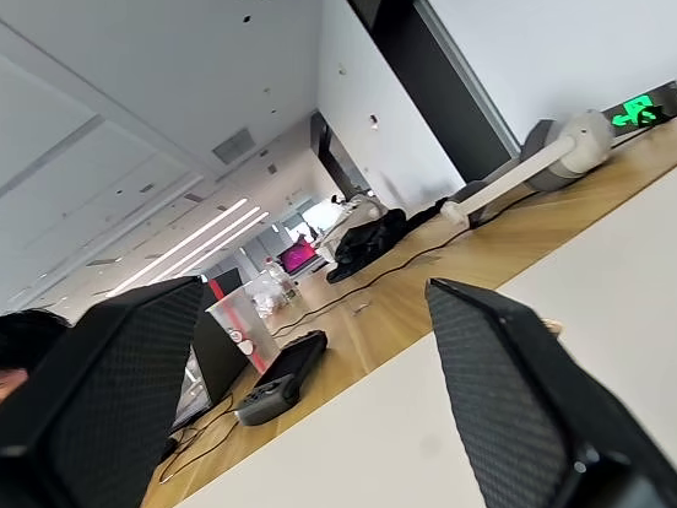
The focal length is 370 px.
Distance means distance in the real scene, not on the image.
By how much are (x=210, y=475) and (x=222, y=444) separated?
6.9 centimetres

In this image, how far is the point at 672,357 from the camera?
0.684ft

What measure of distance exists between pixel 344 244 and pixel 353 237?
0.167 feet

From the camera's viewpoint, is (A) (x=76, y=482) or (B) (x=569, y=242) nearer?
(A) (x=76, y=482)

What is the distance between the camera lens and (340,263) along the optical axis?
1409 mm

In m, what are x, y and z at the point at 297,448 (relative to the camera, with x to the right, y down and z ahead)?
(-0.042, 0.199, 0.371)

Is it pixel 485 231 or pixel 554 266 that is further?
pixel 485 231

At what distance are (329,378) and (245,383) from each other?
306 mm

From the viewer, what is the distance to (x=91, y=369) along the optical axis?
0.057 m

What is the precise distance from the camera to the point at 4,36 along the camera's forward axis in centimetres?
168.9

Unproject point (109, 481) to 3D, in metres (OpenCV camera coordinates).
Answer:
(-0.038, 0.038, 0.059)

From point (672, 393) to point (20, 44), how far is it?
8.482ft

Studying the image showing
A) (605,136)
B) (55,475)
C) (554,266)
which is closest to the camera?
(55,475)

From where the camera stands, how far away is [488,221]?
0.718 m

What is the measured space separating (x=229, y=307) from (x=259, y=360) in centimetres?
11.5

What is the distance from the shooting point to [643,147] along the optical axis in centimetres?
56.3

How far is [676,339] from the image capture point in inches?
8.59

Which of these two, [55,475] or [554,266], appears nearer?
[55,475]

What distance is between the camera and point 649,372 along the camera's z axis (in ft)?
0.683

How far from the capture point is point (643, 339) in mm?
234

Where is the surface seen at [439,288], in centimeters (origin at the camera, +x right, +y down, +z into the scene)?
(2.5, 0.9, 9.4)

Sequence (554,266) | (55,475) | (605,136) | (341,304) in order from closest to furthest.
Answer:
(55,475), (554,266), (605,136), (341,304)
